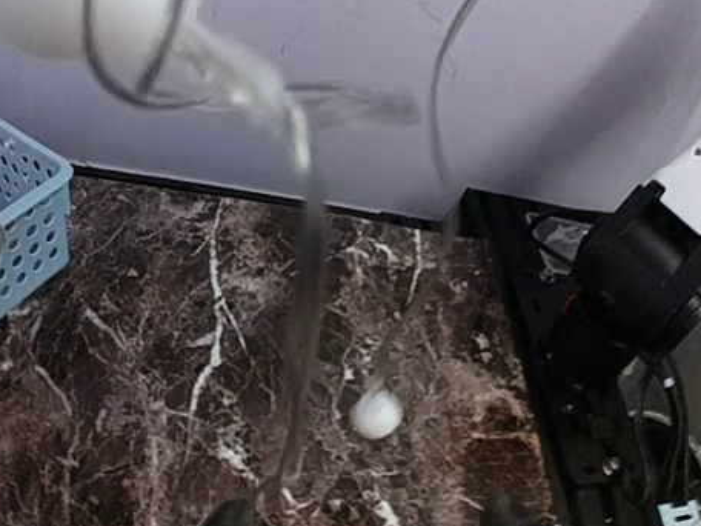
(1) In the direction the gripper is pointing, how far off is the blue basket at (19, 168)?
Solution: about 9.3 in
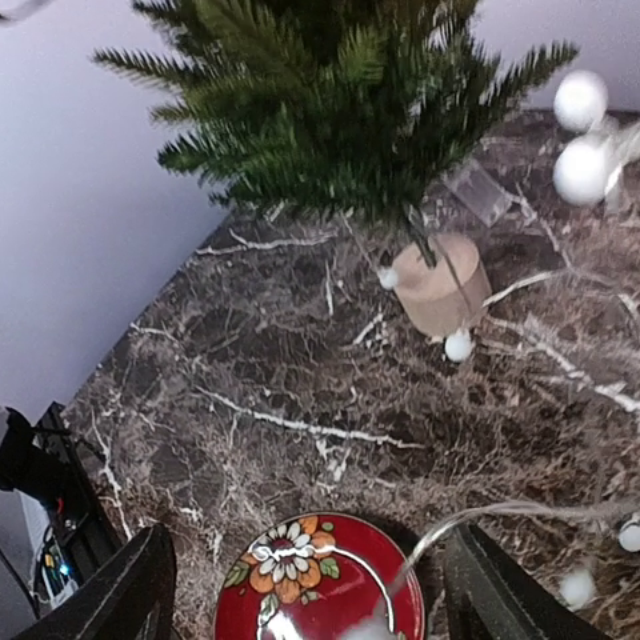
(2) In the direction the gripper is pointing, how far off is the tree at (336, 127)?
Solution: about 6.0 in
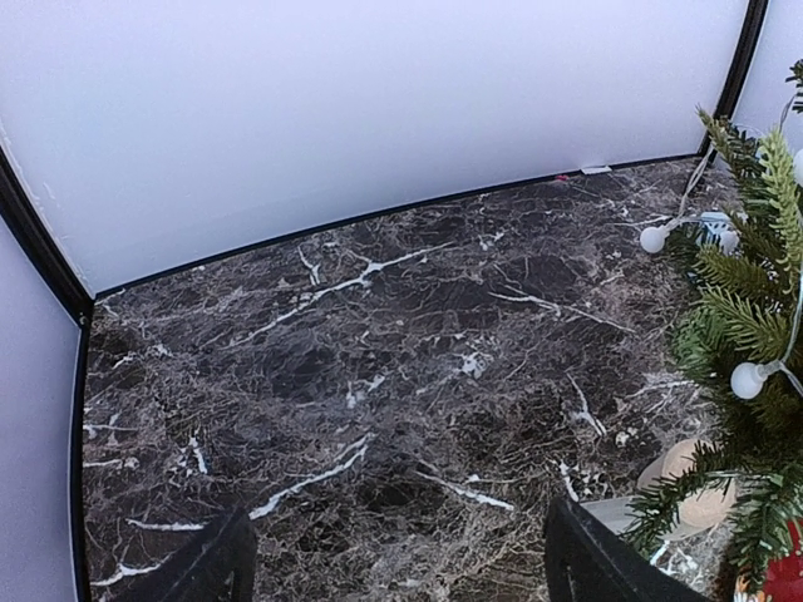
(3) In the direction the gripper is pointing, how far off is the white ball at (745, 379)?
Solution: about 1.8 in
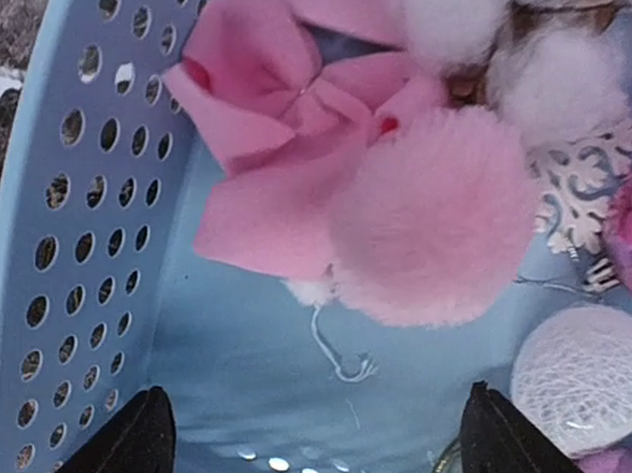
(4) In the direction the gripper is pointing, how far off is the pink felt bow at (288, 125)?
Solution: about 2.9 in
